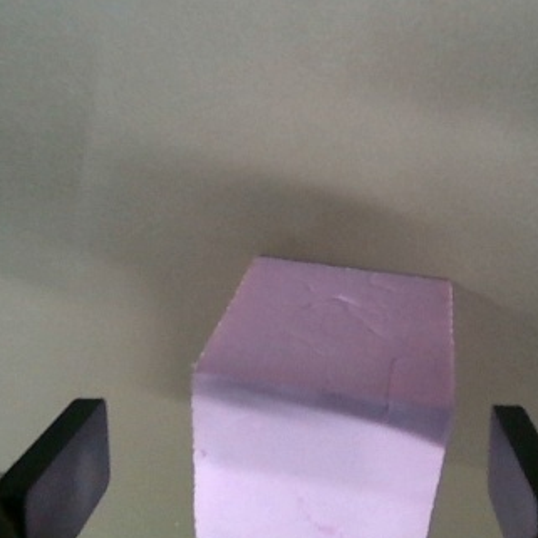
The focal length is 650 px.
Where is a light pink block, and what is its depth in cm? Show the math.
Position in the image: (324, 446)
Opposite edges: (192, 391), (450, 434)
Size in the image = √((450 - 192)² + (434 - 391)²) = 262 px
Actual size ≈ 6.3 cm
Distance from the camera = focal length × actual size / size in the image = 650 × 6.3 / 262 = 15.6 cm
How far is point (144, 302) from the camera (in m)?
0.223
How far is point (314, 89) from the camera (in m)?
0.187
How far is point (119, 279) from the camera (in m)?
0.221
